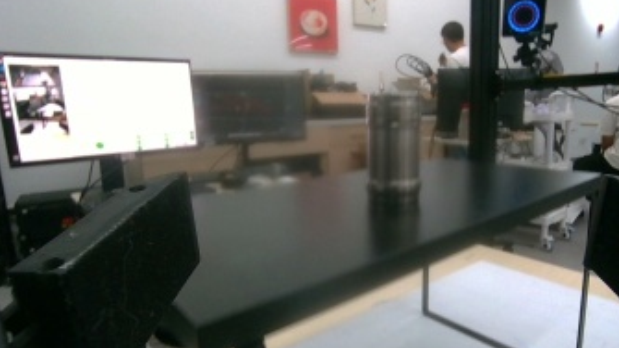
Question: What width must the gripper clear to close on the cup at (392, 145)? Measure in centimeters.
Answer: approximately 3.6 centimeters

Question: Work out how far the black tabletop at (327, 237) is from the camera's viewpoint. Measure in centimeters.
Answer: approximately 22.5 centimeters

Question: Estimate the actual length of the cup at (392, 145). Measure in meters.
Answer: approximately 0.077 meters

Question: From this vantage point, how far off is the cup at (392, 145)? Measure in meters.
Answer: approximately 0.284 meters

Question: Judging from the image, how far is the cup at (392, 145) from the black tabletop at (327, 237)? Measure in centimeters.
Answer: approximately 9.1 centimeters

